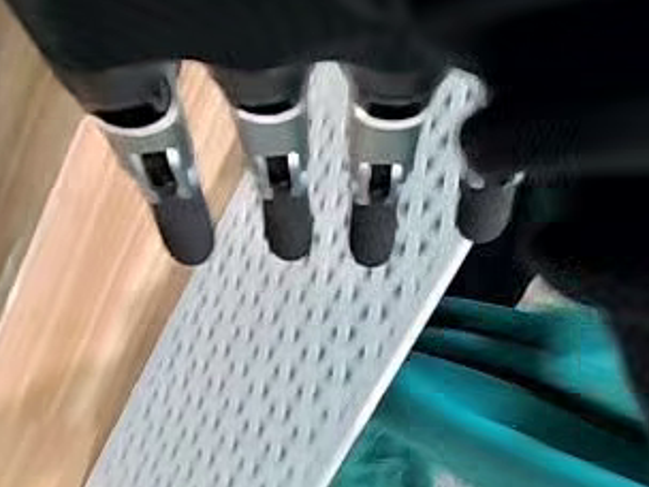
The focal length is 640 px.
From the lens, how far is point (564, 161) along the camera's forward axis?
0.06 metres

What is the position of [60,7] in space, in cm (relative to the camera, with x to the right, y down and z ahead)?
(-3.1, -2.8, 8.0)

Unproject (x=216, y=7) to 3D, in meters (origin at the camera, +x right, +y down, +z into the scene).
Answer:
(-0.012, -0.027, 0.078)

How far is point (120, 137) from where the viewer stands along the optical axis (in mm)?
113

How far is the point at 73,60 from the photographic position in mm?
90

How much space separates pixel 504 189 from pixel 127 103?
72mm

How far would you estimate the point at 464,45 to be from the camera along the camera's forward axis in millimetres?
67

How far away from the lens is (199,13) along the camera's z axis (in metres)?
0.08

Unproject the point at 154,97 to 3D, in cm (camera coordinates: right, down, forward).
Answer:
(-2.7, -2.3, 10.4)

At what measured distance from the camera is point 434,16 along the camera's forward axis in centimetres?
6.6

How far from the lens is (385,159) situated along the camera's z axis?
0.13 metres

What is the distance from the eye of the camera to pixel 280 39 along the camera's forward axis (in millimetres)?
81

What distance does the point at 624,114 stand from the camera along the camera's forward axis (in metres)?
0.06
